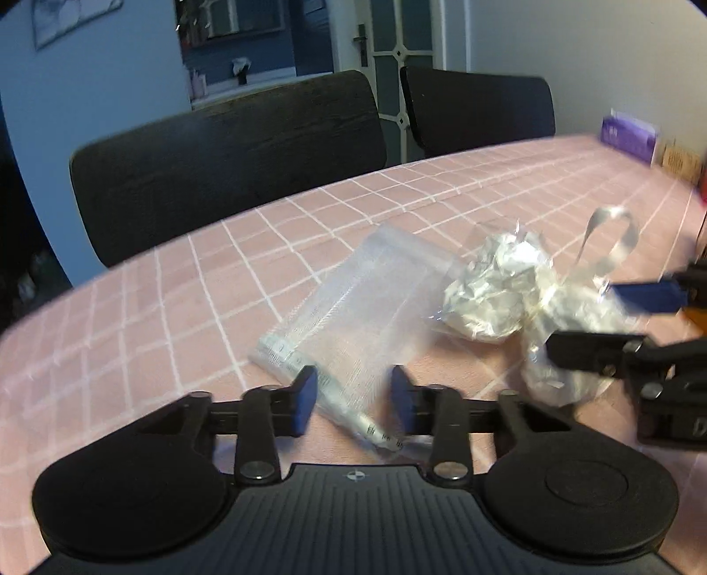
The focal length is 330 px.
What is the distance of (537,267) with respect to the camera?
0.143 metres

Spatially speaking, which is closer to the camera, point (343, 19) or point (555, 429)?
point (555, 429)

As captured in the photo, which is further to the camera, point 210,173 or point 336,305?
point 210,173

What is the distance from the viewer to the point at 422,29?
103.1 cm

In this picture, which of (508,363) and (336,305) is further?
(336,305)

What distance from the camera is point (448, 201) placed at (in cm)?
32.5

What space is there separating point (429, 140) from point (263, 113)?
310mm

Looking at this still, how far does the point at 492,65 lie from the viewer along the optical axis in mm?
819

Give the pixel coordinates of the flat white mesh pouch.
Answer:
[353, 318]

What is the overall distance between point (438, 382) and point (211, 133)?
365mm

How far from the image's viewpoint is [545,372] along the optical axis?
5.05 inches

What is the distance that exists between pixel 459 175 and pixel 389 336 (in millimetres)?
279

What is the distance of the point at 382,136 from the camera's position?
1.458 ft

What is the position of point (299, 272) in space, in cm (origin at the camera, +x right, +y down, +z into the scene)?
(-4.2, -1.7, 24.9)

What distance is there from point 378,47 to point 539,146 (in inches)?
50.74

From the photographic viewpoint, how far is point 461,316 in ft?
0.510

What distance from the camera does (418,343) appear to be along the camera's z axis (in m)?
0.186

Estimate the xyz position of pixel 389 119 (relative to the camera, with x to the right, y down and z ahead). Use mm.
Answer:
(175, -911, 1542)
